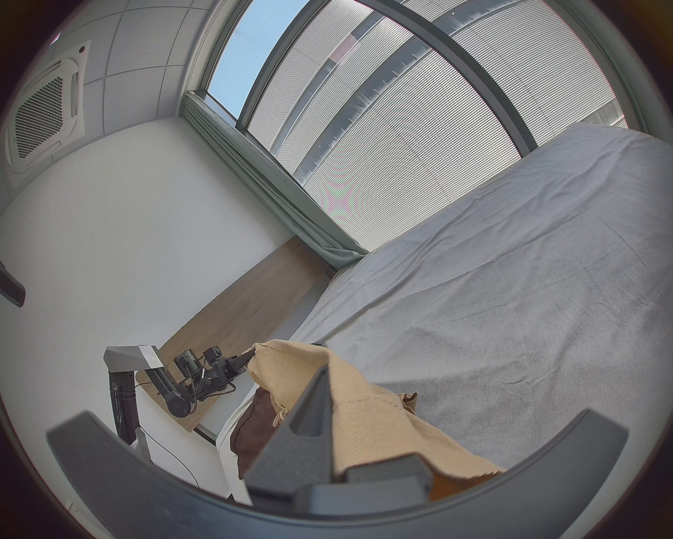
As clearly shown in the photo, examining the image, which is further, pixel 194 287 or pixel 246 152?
pixel 246 152

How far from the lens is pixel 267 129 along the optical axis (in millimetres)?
1213

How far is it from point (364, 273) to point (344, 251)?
36.8 centimetres

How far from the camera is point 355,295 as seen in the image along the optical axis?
861 mm

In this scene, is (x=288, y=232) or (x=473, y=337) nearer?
(x=473, y=337)

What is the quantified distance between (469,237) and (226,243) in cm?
138.2

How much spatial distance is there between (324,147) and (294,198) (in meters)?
0.43

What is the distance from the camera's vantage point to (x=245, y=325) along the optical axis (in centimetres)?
97.0

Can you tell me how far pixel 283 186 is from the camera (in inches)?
49.74

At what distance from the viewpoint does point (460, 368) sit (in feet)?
0.80

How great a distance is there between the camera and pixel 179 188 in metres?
1.05

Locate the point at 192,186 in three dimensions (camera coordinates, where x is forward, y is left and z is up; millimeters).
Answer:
(1129, 1136, 654)

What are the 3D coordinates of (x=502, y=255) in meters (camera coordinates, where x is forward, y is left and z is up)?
(0.345, -0.404, 0.033)

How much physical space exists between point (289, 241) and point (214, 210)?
645mm

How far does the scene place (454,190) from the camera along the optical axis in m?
0.94

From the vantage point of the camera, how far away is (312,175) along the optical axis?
126.5 cm

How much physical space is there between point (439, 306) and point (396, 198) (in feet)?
3.01

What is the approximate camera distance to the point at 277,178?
4.096 feet

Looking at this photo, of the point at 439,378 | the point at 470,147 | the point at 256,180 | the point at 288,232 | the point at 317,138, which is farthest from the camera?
the point at 288,232

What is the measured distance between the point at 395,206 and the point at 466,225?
622 millimetres

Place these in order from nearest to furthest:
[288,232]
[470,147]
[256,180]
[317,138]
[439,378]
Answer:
[439,378]
[470,147]
[317,138]
[256,180]
[288,232]

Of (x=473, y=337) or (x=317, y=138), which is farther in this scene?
(x=317, y=138)

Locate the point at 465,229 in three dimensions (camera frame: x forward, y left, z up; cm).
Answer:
(57.3, -47.4, 14.6)
